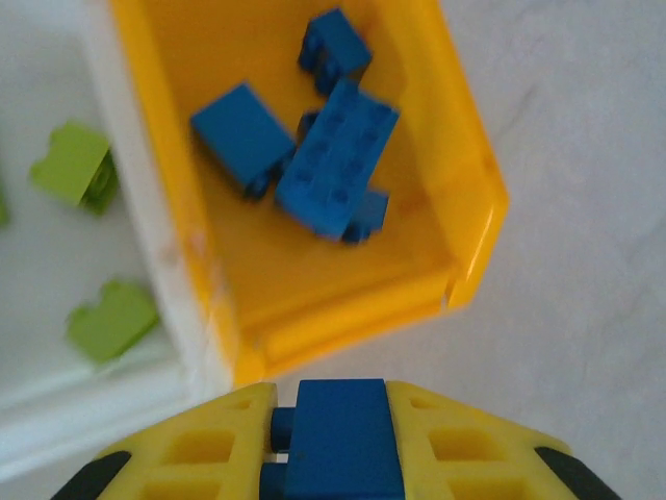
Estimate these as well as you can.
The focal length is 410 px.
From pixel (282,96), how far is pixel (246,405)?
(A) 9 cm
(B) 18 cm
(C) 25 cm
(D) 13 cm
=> (B)
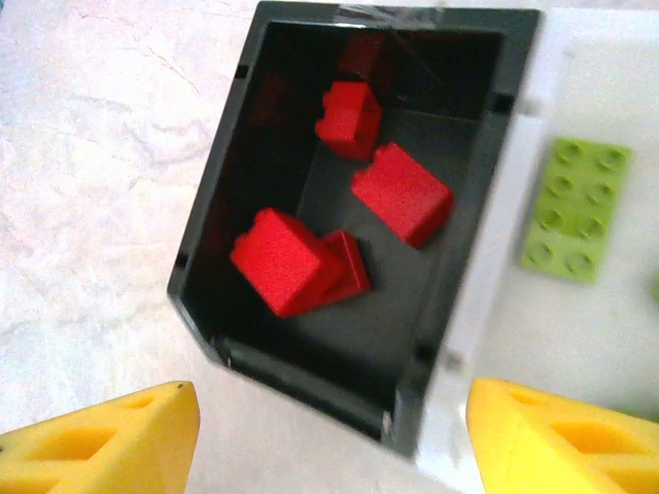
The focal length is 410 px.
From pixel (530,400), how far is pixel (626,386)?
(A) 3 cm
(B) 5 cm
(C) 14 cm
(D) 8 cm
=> (C)
